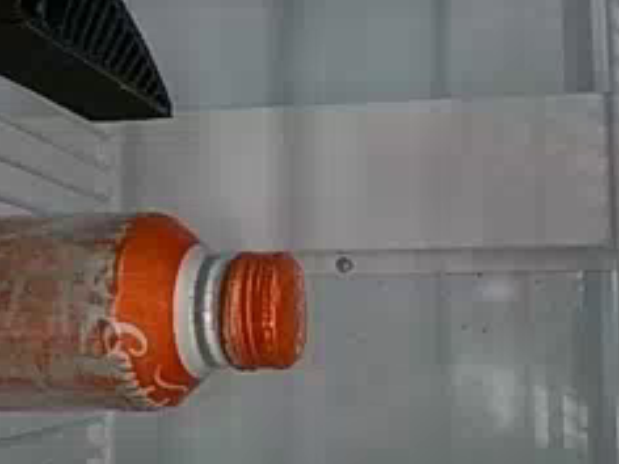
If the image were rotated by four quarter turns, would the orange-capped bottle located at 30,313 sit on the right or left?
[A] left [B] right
A
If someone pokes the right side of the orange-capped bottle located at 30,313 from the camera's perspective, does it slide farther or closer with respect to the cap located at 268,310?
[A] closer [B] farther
B
